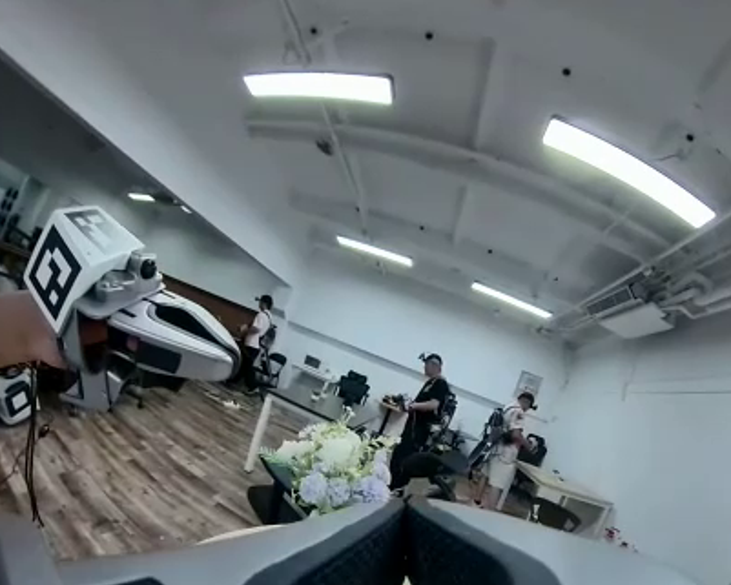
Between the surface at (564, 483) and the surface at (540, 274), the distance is 9.2 ft.
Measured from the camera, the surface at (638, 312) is 6.8 ft away.
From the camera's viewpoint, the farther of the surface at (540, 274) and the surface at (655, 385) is the surface at (540, 274).
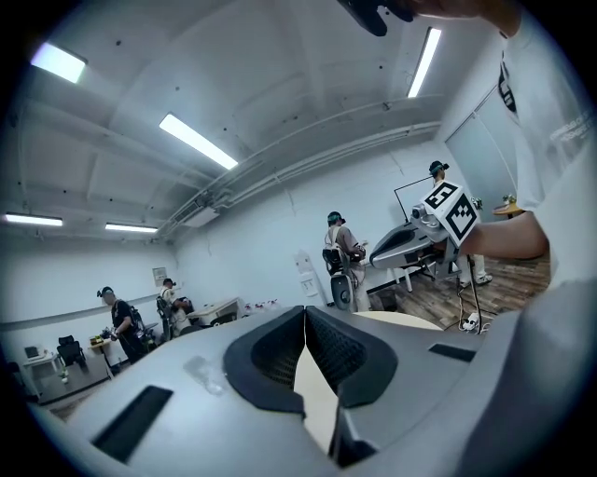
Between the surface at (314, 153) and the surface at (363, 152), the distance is 3.5 ft.
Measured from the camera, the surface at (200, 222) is 9.9 ft away.
